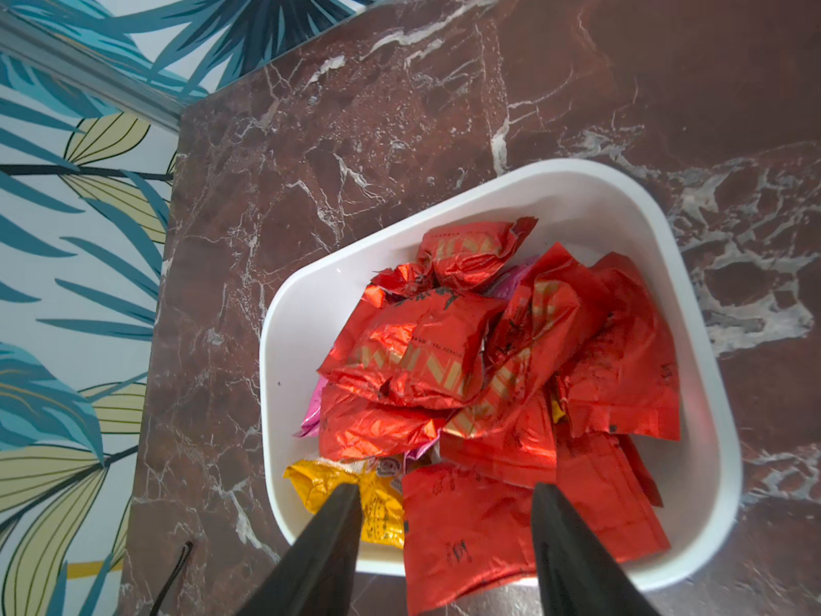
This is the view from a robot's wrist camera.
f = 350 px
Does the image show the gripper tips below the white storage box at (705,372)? Yes.
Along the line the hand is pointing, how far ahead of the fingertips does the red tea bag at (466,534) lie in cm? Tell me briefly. Still 2.8 cm.
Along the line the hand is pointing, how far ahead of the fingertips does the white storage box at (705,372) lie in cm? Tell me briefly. Still 3.7 cm.
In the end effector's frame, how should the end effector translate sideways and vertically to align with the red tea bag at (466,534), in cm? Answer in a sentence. The gripper should go 0.9 cm to the right and 5.9 cm down.
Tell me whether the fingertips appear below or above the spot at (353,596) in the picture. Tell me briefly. In the picture, the fingertips are above the spot at (353,596).
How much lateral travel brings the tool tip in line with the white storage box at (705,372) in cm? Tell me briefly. Should be 9.2 cm to the right.
